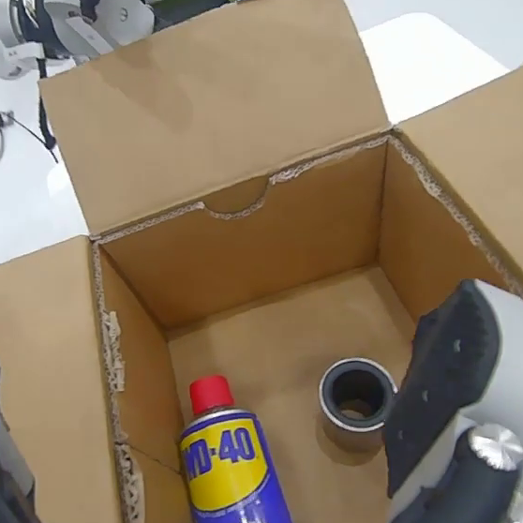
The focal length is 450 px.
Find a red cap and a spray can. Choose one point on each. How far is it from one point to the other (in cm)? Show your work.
Red cap: pixel (209, 391), depth ~ 34.8 cm
Spray can: pixel (243, 518), depth ~ 28.4 cm
Difference across the image ~ 7.0 cm
Depth difference = 34.8 - 28.4 = 6.4 cm
Distance = sqrt(difference across the image**2 + depth difference**2) = sqrt(7.0**2 + 6.4**2) = 9.5 cm
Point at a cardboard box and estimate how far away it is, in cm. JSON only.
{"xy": [272, 232], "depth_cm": 34.9}
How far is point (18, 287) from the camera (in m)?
0.31
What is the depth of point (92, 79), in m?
0.36
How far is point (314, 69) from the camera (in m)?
0.33
